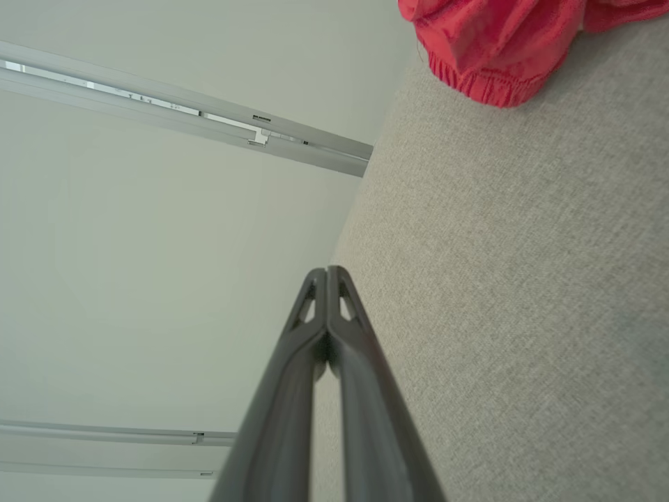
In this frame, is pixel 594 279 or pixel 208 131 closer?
pixel 594 279

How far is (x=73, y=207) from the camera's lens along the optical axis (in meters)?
0.635

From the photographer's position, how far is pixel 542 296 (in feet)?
0.498

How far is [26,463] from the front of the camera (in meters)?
0.952

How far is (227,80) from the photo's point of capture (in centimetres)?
60.5

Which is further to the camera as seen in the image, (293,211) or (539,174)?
(293,211)

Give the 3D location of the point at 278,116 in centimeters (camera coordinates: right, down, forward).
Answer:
(-10.8, -25.8, 65.5)

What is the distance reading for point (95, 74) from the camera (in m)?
0.544

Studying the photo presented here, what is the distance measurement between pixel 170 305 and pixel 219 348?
18.3cm

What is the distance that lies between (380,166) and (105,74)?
1.712 ft

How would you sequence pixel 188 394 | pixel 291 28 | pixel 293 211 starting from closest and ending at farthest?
pixel 291 28
pixel 293 211
pixel 188 394

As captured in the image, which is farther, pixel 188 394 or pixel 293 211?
pixel 188 394

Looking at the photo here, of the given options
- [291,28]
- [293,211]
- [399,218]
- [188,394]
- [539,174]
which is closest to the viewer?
[539,174]

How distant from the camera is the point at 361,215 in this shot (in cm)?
36.9

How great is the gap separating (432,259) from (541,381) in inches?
3.82

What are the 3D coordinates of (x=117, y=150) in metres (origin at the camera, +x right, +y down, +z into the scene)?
(-0.404, -0.187, 0.610)

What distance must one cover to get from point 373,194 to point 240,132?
40.9 cm

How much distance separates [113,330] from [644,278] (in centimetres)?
93.6

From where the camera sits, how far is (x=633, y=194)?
12.6cm

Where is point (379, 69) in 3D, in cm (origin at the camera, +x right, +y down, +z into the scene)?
(8.4, -34.0, 64.6)

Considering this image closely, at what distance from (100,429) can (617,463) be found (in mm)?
1199

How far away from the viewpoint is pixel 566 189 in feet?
0.493

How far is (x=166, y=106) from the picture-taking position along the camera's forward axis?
0.599 meters
